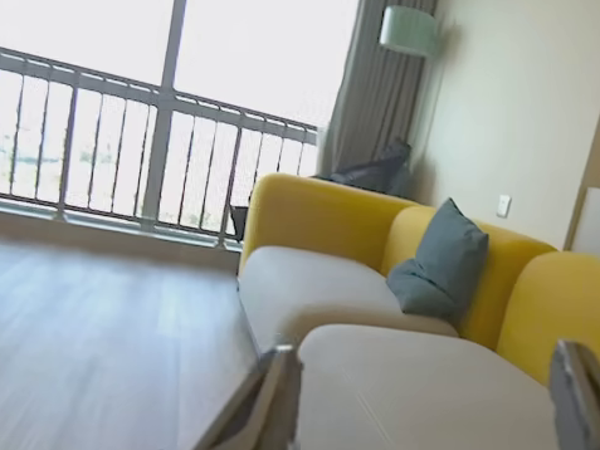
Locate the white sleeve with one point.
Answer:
No white sleeve in this image
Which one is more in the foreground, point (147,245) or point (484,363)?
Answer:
point (484,363)
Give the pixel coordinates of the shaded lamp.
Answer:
(406,29)
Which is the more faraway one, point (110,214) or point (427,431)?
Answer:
point (110,214)
